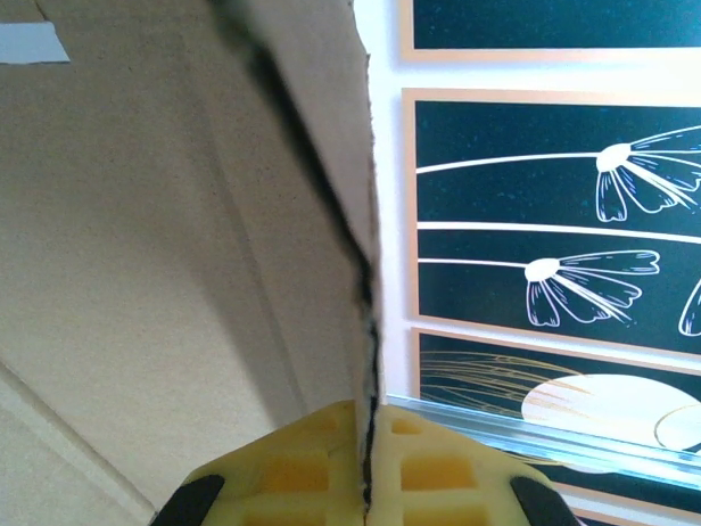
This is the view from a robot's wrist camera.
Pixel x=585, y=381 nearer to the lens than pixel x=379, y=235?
No
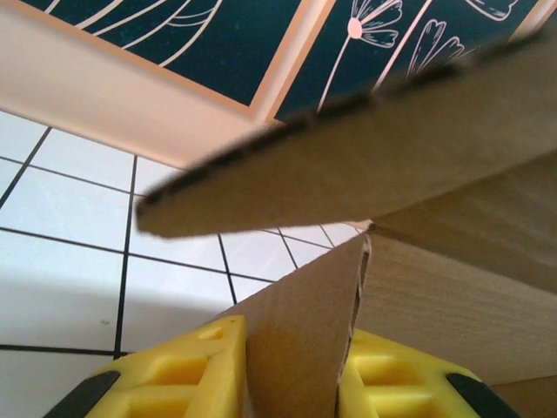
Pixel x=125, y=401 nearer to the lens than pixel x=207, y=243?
Yes
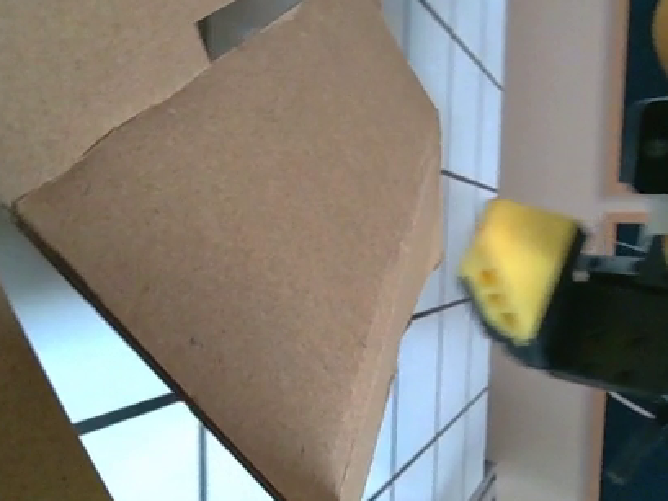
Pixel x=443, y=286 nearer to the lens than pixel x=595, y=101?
Yes
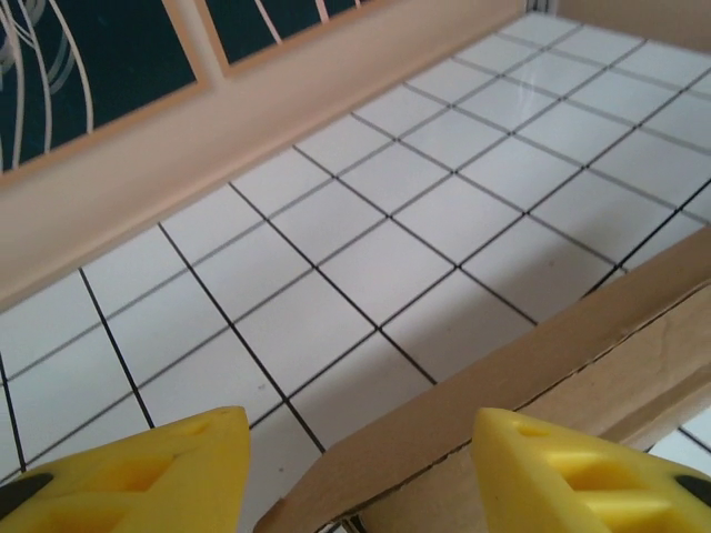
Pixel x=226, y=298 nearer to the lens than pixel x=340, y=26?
Yes
